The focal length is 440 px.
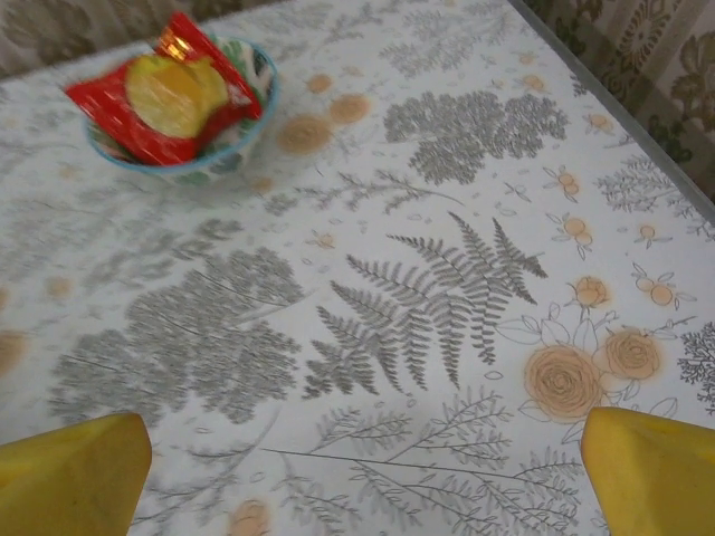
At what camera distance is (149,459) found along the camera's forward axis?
9.5 centimetres

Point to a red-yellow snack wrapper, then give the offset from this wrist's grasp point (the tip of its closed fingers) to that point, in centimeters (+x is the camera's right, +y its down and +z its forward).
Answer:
[168,95], offset (-12.2, -14.3, 17.8)

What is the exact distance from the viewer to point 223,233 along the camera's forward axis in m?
0.29

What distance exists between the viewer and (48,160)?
33.1cm

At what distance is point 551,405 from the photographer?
0.23 metres

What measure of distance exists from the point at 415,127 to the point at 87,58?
0.991 feet

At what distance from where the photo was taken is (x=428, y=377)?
0.24m

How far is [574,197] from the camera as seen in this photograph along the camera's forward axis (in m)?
0.28

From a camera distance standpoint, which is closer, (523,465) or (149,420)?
(523,465)

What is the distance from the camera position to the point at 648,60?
33.3 centimetres

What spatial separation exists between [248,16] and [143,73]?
17.4cm

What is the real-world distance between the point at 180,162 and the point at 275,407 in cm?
16.4

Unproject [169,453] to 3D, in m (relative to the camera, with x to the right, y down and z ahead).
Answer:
(-0.100, 0.098, 0.227)

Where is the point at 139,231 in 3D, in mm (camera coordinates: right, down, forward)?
(-150, -24, 294)

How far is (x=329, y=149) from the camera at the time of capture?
1.041 feet

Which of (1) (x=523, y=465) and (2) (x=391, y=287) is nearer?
(1) (x=523, y=465)

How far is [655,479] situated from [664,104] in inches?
14.22

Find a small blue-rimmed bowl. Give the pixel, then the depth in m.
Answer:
(235, 147), 0.261 m

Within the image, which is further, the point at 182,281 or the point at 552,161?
the point at 552,161
